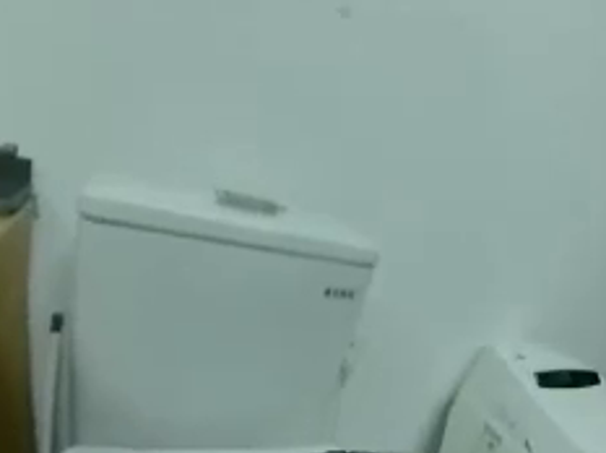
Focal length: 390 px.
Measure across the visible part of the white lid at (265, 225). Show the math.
Actual size ~ 33.3 cm
Edges: (82, 196), (367, 242)
Size in the image = sqrt((367 - 82)**2 + (242 - 196)**2) = 289 px
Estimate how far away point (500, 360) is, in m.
0.87
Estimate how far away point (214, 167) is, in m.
0.59
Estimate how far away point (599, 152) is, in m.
0.93
